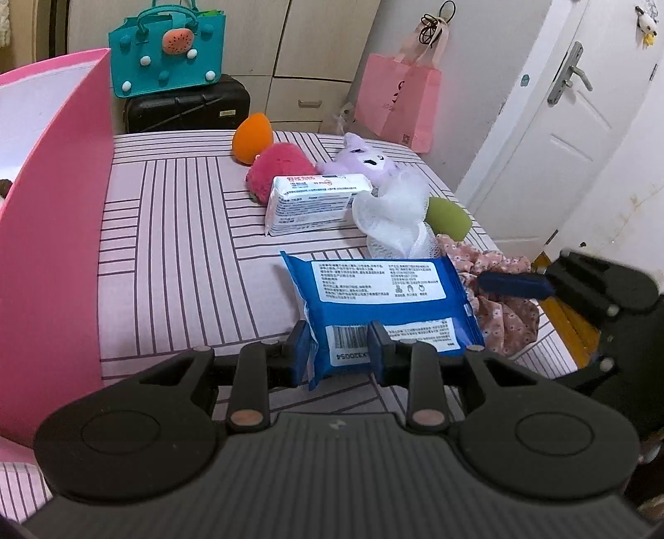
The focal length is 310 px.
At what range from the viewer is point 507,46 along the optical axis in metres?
0.55

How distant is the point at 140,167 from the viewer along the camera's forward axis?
239 mm

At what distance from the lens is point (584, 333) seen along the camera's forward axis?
1239 mm

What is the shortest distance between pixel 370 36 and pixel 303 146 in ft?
3.25

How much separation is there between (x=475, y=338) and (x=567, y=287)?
0.234 ft

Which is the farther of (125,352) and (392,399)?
(392,399)

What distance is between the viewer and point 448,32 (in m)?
0.69

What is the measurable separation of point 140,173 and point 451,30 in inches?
35.42

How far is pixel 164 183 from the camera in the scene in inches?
9.20

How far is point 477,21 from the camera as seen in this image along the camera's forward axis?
594 mm

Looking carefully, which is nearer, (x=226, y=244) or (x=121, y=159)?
(x=226, y=244)

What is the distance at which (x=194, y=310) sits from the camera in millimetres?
169

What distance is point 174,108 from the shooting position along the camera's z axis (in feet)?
2.12

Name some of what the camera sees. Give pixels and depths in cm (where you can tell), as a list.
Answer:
- tall pink box [50,232]
- pink paper bag [398,103]: 84.0 cm
- white door [552,137]: 75.1 cm
- blue wipes pack [382,299]: 18.0 cm
- purple plush [365,159]: 27.9 cm
- green plush [447,218]: 26.2 cm

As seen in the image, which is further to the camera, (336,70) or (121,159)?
(336,70)

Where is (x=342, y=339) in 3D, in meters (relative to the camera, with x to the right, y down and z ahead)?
(0.004, 0.044, 0.159)

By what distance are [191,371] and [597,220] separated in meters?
1.73

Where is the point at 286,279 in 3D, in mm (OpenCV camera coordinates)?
(-32, 16, 206)
